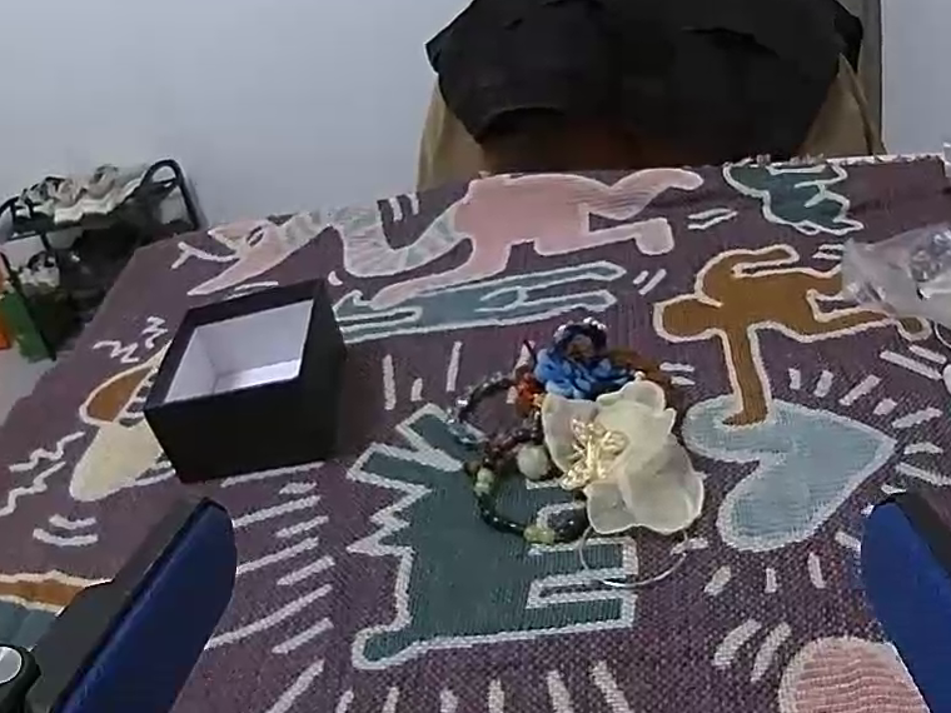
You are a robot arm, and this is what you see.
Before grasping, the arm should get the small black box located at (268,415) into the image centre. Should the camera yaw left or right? left
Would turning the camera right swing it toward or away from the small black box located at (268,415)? away from
